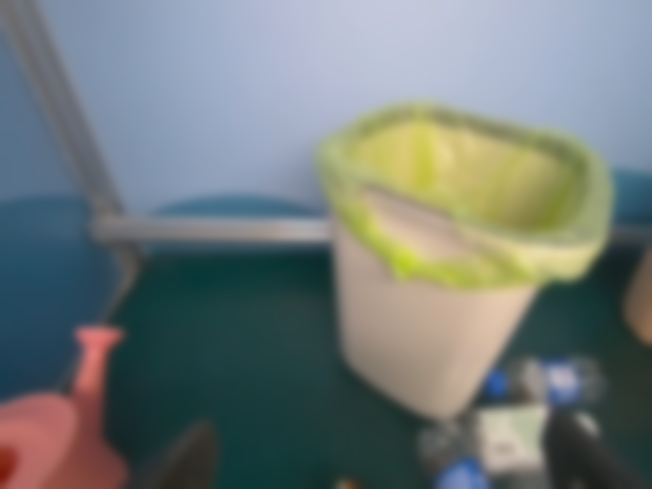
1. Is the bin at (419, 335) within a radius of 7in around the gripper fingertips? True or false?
False
